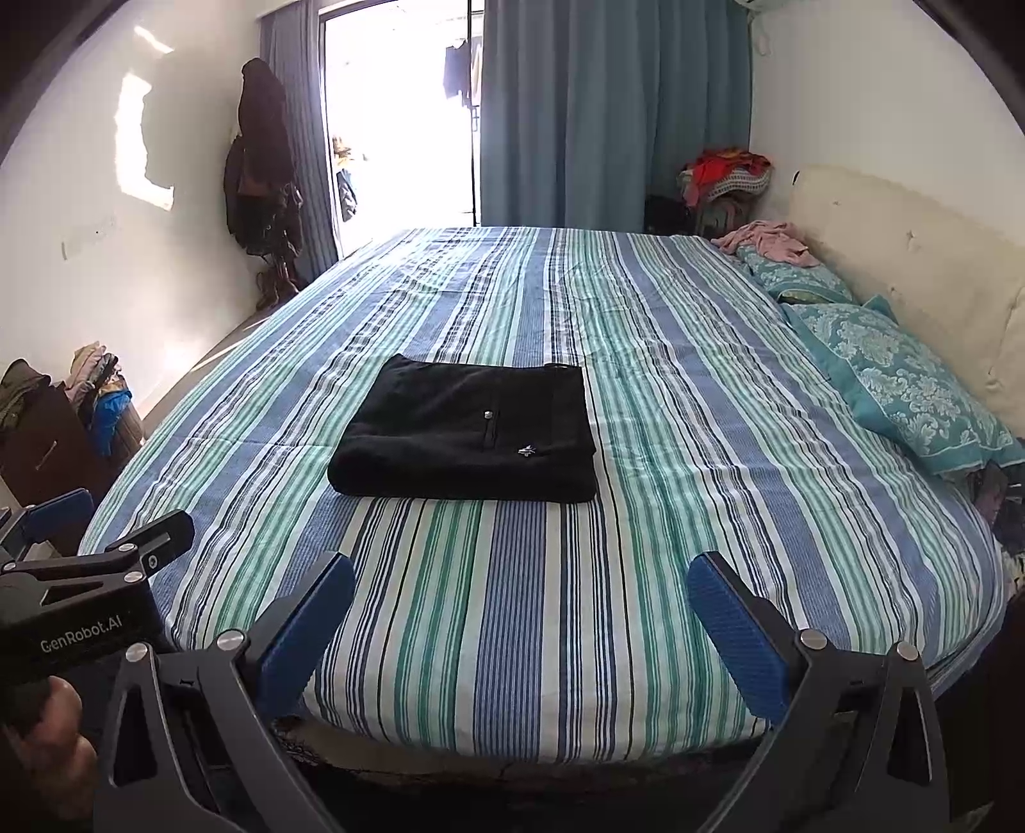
### So how far away from us is the dark bag at (x=460, y=432) in this picture?
46.4 centimeters.

### What's the depth to the teal patterned pillow at (x=852, y=351)?
60.6 centimeters.

### What is the depth value of the striped bed sheet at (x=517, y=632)?
31.1 centimeters.

### Check the length of the dark bag at (x=460, y=432).
29.9 centimeters.

